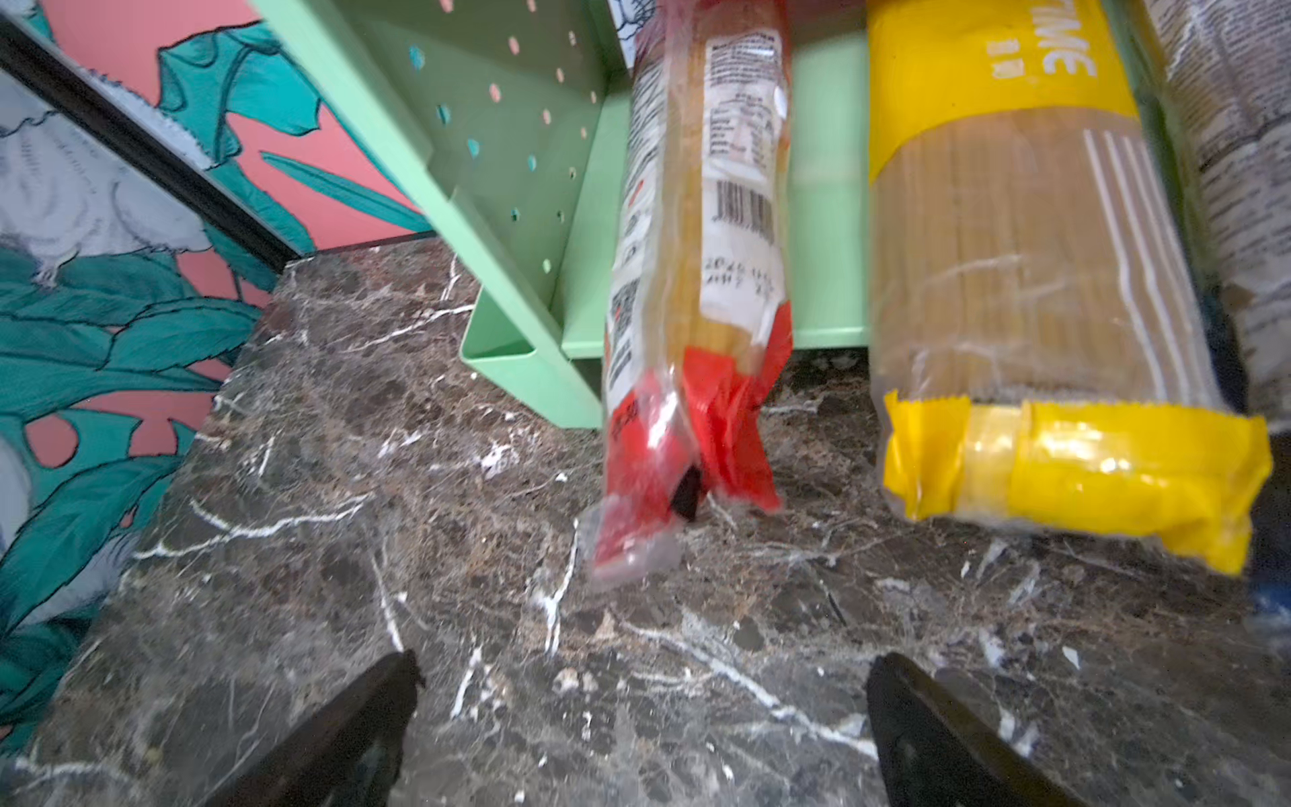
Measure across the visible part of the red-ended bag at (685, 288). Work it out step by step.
Actual span ~ 6.4 cm
Opposite edges: (611, 285), (787, 294)
Span in the image = sqrt((787 - 611)**2 + (294 - 285)**2) = 176 px
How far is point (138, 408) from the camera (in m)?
0.494
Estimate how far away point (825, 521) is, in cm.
26.3
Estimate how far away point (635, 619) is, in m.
0.273
